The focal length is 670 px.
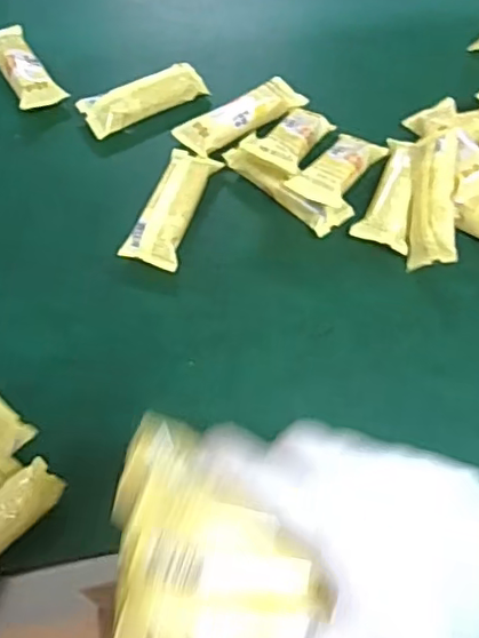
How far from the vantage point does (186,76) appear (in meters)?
0.693

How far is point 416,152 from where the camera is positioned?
631 millimetres

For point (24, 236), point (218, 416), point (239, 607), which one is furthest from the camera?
point (24, 236)

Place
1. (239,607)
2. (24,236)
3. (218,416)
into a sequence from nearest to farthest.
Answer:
(239,607) < (218,416) < (24,236)

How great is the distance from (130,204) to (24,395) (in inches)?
7.86

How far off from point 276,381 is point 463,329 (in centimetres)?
17.1

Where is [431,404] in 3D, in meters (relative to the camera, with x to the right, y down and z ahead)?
(0.159, 0.068, 0.579)

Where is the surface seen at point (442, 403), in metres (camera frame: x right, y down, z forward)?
(0.169, 0.067, 0.579)

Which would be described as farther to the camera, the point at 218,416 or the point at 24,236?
the point at 24,236

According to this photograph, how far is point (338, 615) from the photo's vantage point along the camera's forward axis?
0.934ft

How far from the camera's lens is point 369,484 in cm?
32.3

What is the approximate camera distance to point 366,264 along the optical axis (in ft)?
2.008

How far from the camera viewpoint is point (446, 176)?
60.4cm

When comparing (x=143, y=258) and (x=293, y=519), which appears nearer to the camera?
(x=293, y=519)

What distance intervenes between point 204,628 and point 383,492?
0.097 metres

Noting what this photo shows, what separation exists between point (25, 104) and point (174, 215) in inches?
8.65

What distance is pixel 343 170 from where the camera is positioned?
0.610 m

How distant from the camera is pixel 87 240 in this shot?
60.8cm

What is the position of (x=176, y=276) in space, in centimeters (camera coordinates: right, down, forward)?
(-5.7, -4.1, 59.9)

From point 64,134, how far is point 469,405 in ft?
1.518

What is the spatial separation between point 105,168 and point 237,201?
13.5 centimetres

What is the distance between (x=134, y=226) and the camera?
1.998 feet
